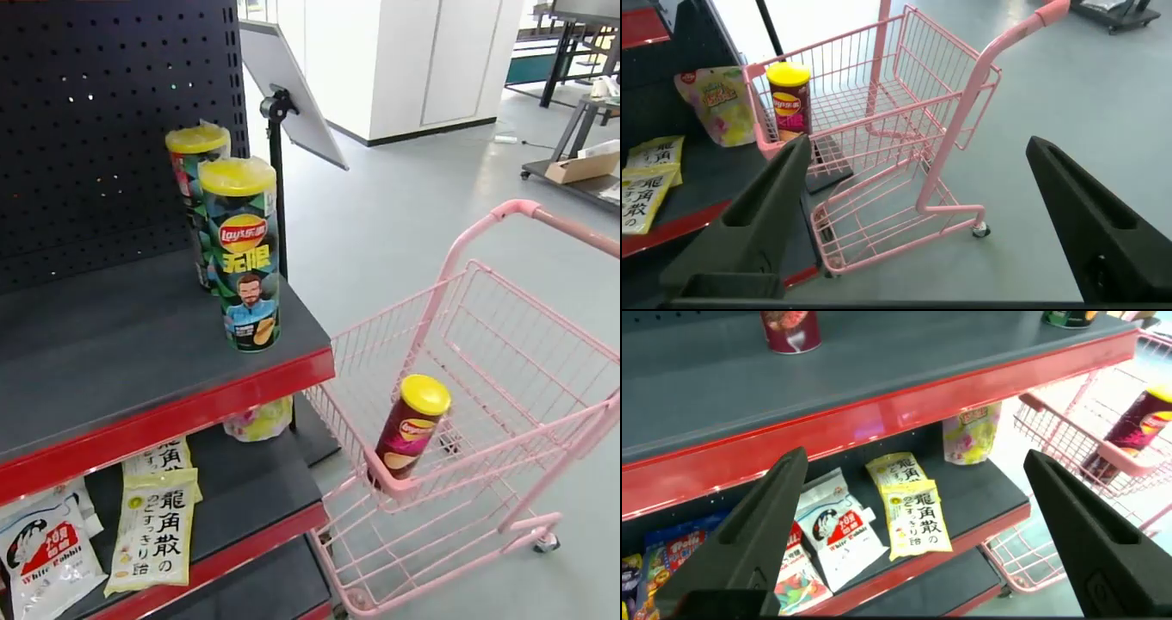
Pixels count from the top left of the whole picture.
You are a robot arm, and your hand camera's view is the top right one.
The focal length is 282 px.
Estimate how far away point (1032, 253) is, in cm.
111.1
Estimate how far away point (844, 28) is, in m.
2.364
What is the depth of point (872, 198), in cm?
124.1
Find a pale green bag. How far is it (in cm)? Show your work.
Position in the image: (720, 102)
Endpoints: (706, 68), (724, 147)
Size in the image = sqrt((724 - 706)**2 + (147 - 68)**2) = 81 px
Real size ~ 20.1 cm
Distance = focal length * real size / size in the image = 282 * 20.1 / 81 = 70.0 cm
